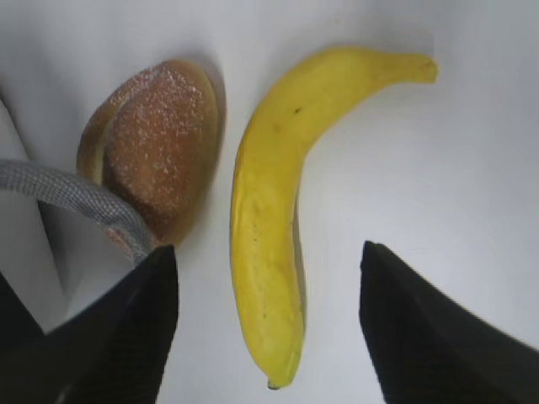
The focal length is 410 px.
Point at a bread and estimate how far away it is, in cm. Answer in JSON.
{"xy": [148, 146], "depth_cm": 20.3}
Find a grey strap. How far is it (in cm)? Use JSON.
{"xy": [68, 191], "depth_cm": 18.6}
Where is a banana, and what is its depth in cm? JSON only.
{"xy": [309, 98], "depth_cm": 20.6}
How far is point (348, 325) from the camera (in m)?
0.246
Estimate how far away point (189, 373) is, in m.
0.288
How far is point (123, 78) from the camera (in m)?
0.276
